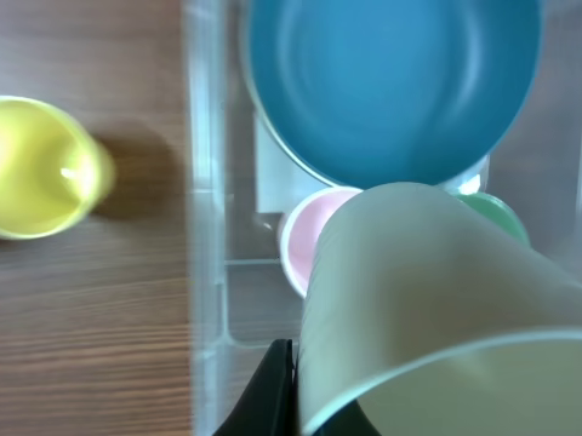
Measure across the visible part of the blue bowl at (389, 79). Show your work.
Real size: about 19.7 cm
Opposite edges: (254, 94), (525, 94)
Apparent size = 525 - 254 = 271 px
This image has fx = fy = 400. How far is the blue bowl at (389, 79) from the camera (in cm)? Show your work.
Depth = focal length * real size / apparent size = 400 * 19.7 / 271 = 29.1 cm
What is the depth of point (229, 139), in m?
0.317
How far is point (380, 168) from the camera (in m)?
0.307
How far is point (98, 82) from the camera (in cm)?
29.4
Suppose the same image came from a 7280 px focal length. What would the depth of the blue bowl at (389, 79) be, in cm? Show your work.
Depth = focal length * real size / apparent size = 7280 * 19.7 / 271 = 529.2 cm
